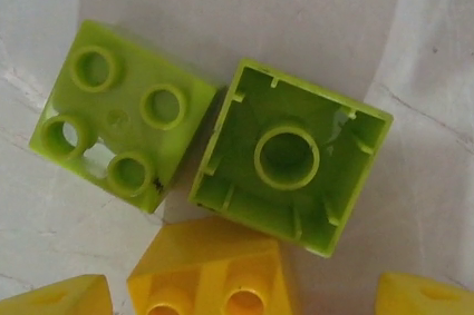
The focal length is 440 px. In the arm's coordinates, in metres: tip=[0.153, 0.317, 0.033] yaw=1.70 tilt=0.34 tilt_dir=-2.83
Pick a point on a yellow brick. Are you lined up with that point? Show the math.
Yellow brick: at (214, 297)
Going straight down, the gripper lands at: (241, 296)
Offset right in the image ≈ -0.005 m
Offset up in the image ≈ 0.003 m
Image right, in the arm's axes = (cos(yaw), sin(yaw)) = (cos(1.70), sin(1.70)) = (-0.129, 0.992)
Image up, in the arm's axes = (-sin(yaw), cos(yaw)) = (-0.992, -0.129)
Move = offset right × image right + offset up × image up = -0.005 × (-0.129, 0.992) + 0.003 × (-0.992, -0.129) = (-0.002, -0.005) m
New position = tip + move = (0.153, 0.317) + (-0.002, -0.005) = (0.151, 0.312) m
Distance to move = √((-0.002)² + (-0.005)²) = 0.005 m
Lined up (within 0.02 m)? 0.005 < 0.02, so yes
